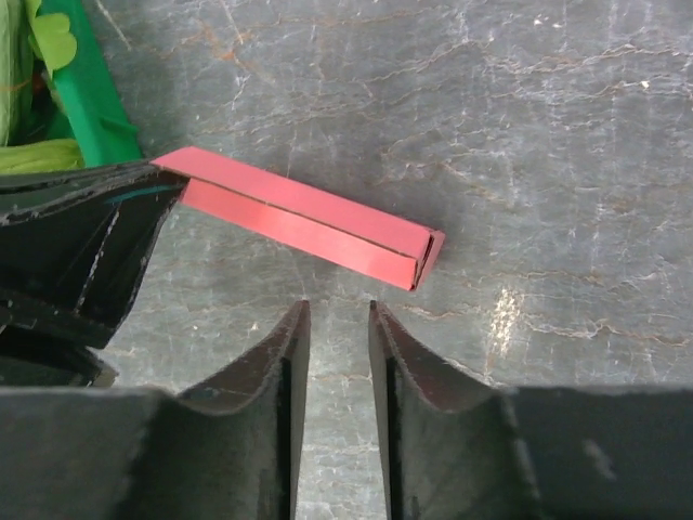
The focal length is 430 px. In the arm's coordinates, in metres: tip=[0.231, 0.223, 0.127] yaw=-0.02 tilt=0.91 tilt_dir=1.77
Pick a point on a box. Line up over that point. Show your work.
Box: at (393, 249)
Spot straight below the gripper: (389, 290)
Offset right in the picture: about 0.015 m
Offset up in the picture: about 0.022 m
Picture right, in the arm's axes = (cos(yaw), sin(yaw)) = (cos(-0.02), sin(-0.02)) = (1.000, -0.020)
Picture up, in the arm's axes = (-sin(yaw), cos(yaw)) = (0.020, 1.000)
Move = offset right * picture right + offset up * picture up = 0.015 * (1.000, -0.020) + 0.022 * (0.020, 1.000) = (0.015, 0.022) m
Target = tip + move = (0.231, 0.223) + (0.015, 0.022) = (0.246, 0.245) m
Length of the move = sqrt(0.015^2 + 0.022^2) = 0.027 m
Lined up before moving (within 0.02 m)? 0.027 >= 0.02, so no
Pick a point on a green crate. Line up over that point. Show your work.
Green crate: at (97, 121)
Spot straight below the gripper: (389, 290)
Offset right in the picture: about -0.163 m
Offset up in the picture: about 0.101 m
Picture right, in the arm's axes = (cos(yaw), sin(yaw)) = (cos(-0.02), sin(-0.02)) = (1.000, -0.020)
Picture up, in the arm's axes = (-sin(yaw), cos(yaw)) = (0.020, 1.000)
Move = offset right * picture right + offset up * picture up = -0.163 * (1.000, -0.020) + 0.101 * (0.020, 1.000) = (-0.161, 0.104) m
Target = tip + move = (0.231, 0.223) + (-0.161, 0.104) = (0.070, 0.327) m
Length of the move = sqrt((-0.161)^2 + 0.104^2) = 0.192 m
Lined up before moving (within 0.02 m)? 0.192 >= 0.02, so no
